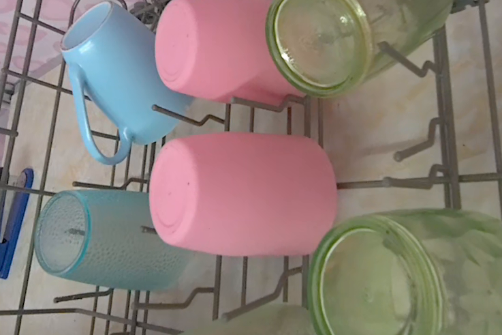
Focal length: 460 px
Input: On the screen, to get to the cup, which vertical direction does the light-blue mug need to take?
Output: down
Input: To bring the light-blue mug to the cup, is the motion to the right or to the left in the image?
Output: right
